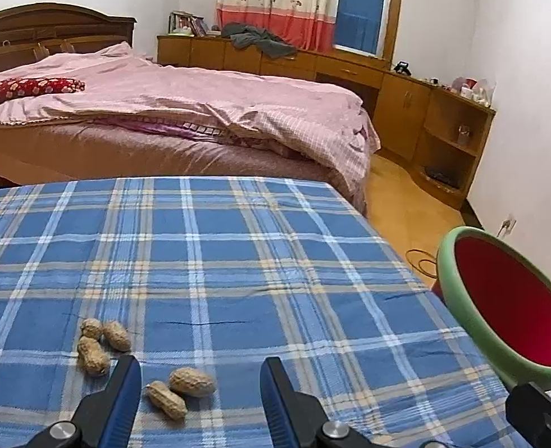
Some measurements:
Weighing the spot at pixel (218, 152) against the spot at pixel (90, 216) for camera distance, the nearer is the spot at pixel (90, 216).
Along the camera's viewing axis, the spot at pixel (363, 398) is 209 millimetres out.
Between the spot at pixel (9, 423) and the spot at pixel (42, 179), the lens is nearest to the spot at pixel (9, 423).
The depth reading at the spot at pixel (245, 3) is 3131 millimetres.
